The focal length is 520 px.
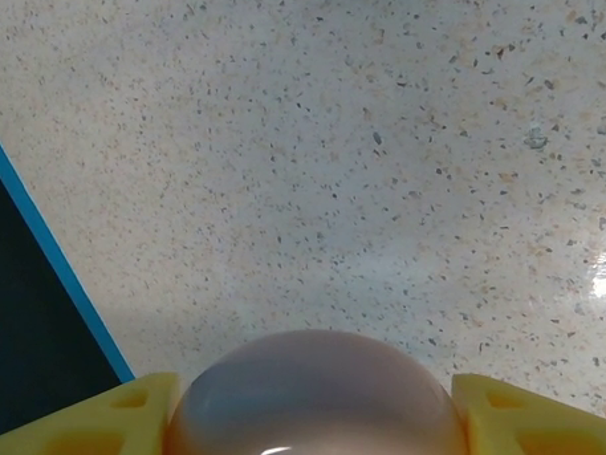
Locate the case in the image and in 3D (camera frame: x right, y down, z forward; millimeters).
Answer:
(317, 419), at (2, 27, 74)

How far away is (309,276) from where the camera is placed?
0.289 metres

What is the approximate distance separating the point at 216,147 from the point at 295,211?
0.058m

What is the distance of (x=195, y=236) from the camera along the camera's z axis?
1.120ft

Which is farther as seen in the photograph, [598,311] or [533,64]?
[598,311]

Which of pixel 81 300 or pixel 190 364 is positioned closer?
pixel 190 364

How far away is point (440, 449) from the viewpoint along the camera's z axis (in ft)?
0.250

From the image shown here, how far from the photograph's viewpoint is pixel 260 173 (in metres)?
0.273

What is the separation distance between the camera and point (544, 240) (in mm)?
193

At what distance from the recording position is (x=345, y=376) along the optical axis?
0.253 feet

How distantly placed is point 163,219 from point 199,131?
0.300 feet

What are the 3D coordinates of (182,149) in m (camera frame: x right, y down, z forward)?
(-0.071, -0.046, 0.305)

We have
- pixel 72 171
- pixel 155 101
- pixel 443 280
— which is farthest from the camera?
pixel 72 171

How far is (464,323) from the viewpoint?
23.6 cm

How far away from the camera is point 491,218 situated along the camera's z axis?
202mm

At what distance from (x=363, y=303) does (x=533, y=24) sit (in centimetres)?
15.8

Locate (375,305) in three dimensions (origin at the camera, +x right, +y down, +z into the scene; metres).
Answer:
(0.037, 0.040, 0.267)

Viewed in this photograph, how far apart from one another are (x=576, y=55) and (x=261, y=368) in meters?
0.141
